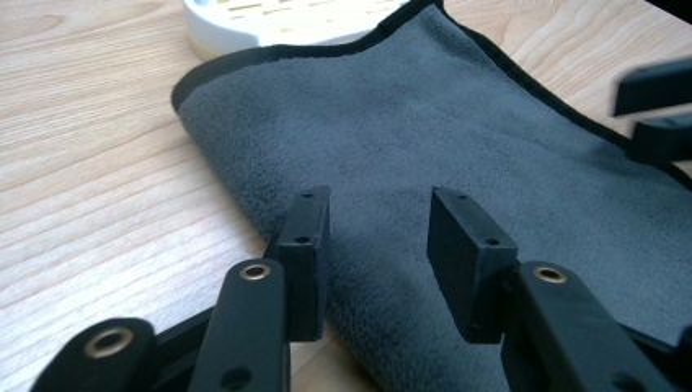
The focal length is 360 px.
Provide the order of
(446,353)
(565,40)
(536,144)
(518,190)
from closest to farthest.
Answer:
(446,353)
(518,190)
(536,144)
(565,40)

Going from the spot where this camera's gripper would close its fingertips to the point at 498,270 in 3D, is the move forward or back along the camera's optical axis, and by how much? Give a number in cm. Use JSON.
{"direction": "back", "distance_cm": 4.1}

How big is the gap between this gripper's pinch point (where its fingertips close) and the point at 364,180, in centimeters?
2.9

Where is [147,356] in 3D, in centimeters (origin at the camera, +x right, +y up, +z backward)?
(-3.1, -2.5, -5.4)

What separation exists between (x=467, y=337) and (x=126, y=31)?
21.6cm

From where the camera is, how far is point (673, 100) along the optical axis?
0.172 m

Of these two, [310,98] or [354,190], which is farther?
[310,98]

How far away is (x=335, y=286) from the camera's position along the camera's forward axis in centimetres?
9.8

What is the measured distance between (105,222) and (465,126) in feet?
0.532

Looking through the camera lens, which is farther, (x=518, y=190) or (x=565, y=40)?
(x=565, y=40)

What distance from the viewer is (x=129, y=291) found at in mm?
113

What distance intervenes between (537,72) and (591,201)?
12.0 centimetres

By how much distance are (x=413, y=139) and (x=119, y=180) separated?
124 mm

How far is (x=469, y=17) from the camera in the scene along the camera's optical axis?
277 mm

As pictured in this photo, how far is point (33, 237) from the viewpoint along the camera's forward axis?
0.384ft

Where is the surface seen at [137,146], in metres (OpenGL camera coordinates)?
(-0.086, 0.021, -0.146)

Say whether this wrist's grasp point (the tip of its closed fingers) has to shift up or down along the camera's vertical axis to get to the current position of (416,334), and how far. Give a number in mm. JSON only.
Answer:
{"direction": "down", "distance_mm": 29}

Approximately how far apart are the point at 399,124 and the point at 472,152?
0.123 feet

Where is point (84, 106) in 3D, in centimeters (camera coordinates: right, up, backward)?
(-11.4, 3.9, -15.2)

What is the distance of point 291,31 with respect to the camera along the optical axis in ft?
0.640

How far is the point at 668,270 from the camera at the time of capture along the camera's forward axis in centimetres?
14.5

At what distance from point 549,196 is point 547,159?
2.5 centimetres

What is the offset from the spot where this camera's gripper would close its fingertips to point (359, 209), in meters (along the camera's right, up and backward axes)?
(-0.005, 0.003, -0.011)

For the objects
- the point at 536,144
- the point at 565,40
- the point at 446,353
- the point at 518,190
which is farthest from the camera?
the point at 565,40

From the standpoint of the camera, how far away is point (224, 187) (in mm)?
143

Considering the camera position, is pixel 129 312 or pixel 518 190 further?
pixel 518 190

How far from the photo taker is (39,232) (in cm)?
11.8
